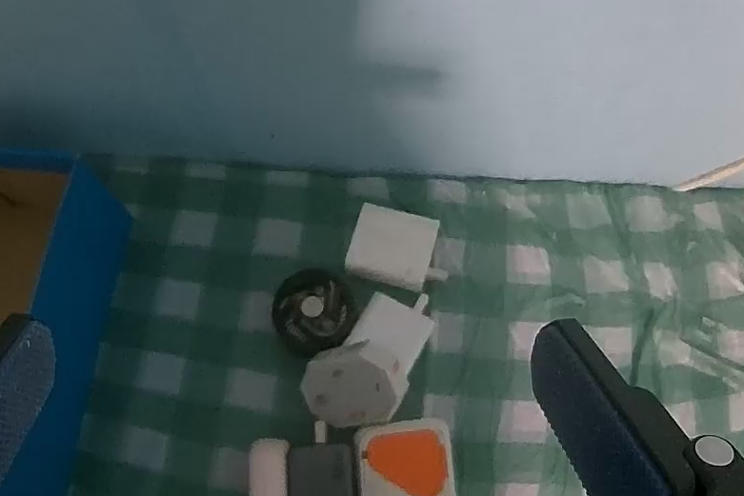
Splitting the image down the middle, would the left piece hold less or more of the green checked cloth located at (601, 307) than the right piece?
less
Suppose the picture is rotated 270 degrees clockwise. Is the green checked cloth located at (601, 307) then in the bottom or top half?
top
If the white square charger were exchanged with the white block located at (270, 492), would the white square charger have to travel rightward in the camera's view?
no
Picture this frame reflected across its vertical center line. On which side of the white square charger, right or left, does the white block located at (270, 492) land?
right
